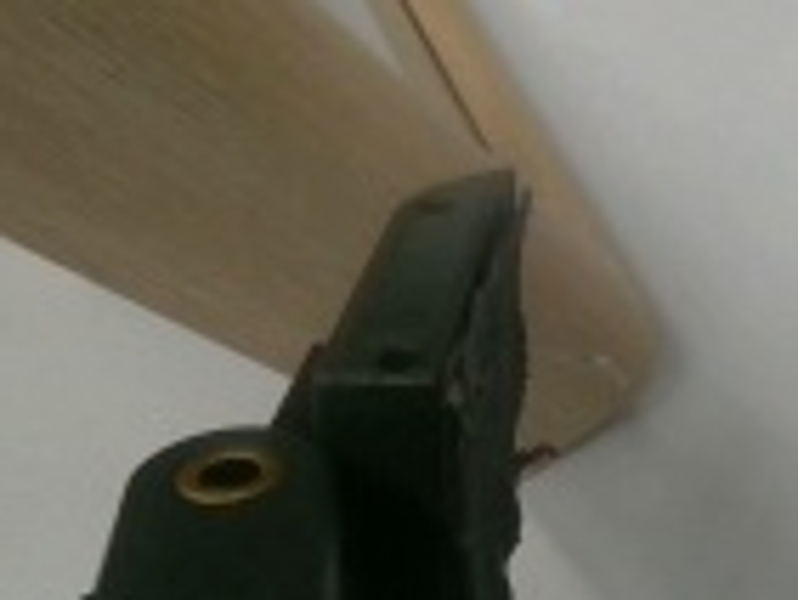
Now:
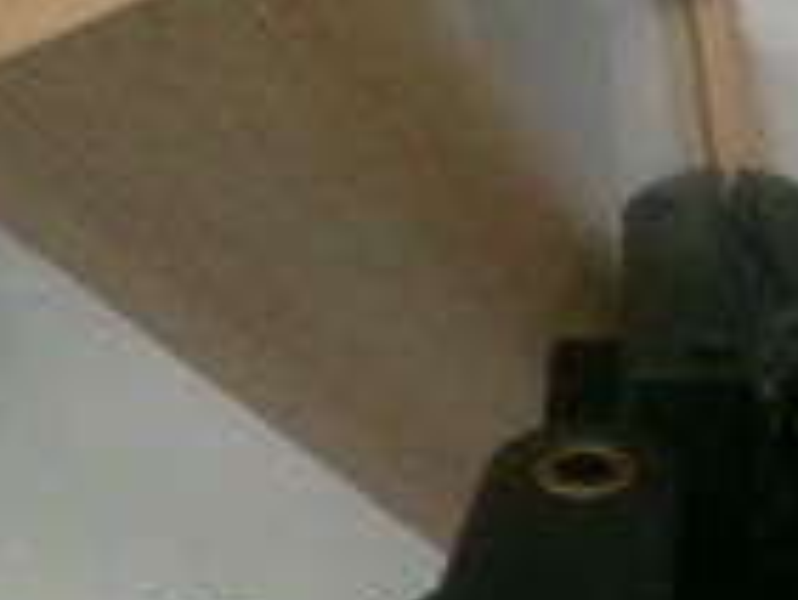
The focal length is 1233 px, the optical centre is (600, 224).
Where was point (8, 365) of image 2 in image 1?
out of view
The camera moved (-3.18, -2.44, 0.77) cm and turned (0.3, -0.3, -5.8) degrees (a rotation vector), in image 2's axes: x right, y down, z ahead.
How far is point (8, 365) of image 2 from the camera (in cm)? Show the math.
Same point in image 1: out of view, so can't triangulate
Estimated depth ≈ 19.4 cm
